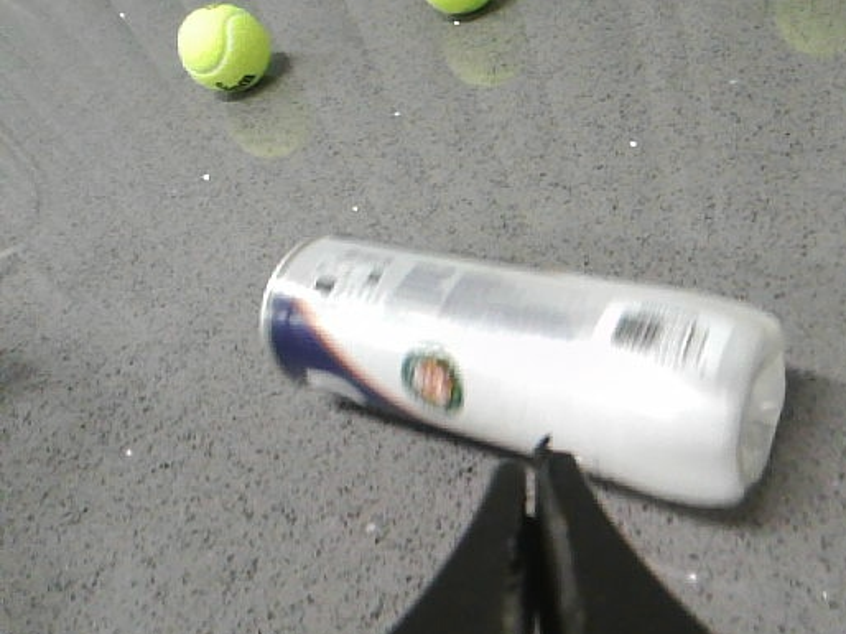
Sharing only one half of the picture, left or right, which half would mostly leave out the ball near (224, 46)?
Right.
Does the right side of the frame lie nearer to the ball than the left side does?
No.
